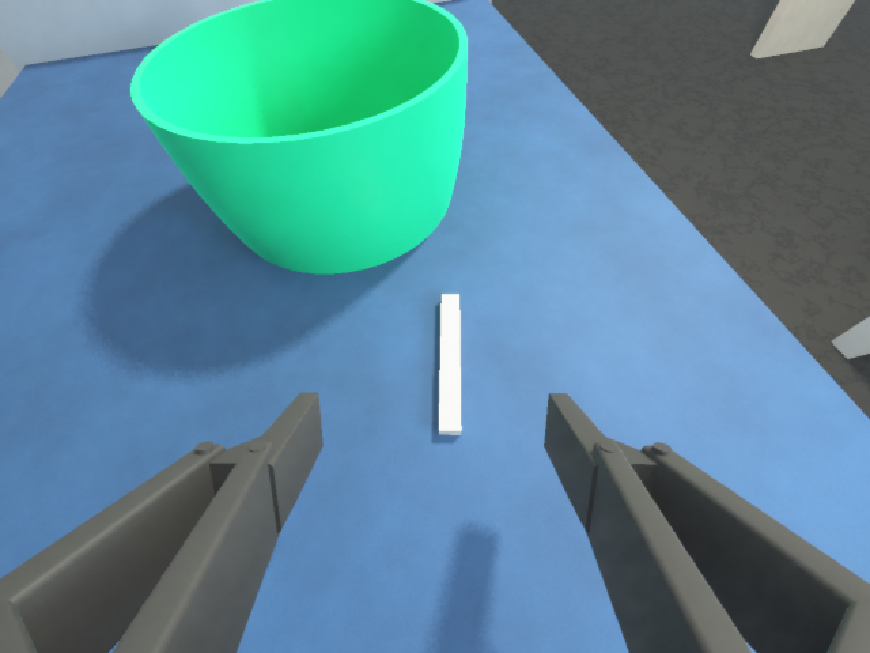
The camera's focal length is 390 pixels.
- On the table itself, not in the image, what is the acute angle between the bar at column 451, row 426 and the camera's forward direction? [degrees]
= 5
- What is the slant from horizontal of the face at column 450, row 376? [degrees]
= 0
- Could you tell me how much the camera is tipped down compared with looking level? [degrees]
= 56
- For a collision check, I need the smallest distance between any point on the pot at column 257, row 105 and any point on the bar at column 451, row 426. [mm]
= 47
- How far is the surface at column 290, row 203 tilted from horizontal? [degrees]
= 87
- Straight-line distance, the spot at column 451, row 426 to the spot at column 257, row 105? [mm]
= 296
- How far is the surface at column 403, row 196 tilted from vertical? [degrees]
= 5
